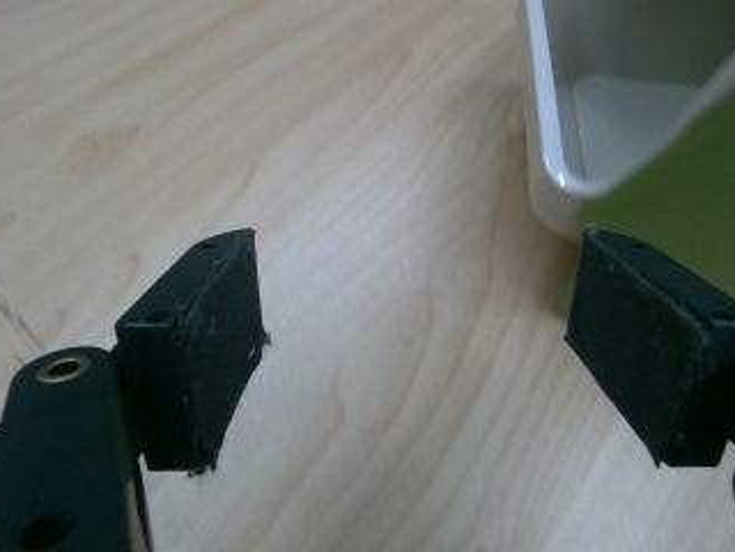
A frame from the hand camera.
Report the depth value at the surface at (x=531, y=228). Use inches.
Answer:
around 8.3 inches
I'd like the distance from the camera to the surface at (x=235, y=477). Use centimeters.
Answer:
around 16.1 centimeters
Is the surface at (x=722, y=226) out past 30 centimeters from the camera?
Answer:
no
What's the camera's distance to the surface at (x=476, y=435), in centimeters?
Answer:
around 16.7 centimeters
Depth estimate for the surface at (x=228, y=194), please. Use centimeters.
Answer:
around 22.2 centimeters
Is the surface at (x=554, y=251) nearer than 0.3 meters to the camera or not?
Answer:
yes
